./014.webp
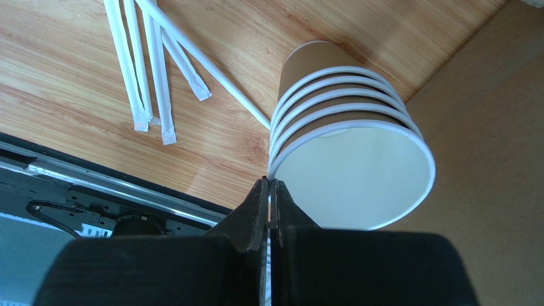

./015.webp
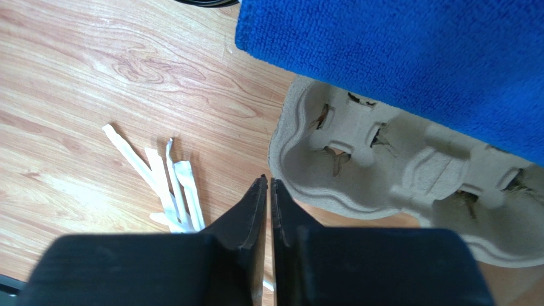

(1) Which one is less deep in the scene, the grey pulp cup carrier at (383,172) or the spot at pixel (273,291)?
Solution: The spot at pixel (273,291).
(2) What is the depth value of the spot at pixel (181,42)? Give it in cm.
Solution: 21.9cm.
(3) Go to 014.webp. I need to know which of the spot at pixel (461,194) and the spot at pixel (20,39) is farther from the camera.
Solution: The spot at pixel (20,39).
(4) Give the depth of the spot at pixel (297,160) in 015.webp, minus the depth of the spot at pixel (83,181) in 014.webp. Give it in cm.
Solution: -15.3cm.
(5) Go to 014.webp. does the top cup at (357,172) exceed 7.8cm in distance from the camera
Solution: Yes.
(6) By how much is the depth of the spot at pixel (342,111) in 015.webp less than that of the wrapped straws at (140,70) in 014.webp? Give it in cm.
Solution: 4.1cm.
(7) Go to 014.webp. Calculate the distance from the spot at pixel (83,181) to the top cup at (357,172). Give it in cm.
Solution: 34.3cm.
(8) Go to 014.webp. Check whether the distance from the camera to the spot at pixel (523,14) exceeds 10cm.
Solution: Yes.
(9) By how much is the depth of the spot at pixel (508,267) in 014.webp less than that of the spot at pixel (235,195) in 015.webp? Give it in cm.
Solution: 12.2cm.
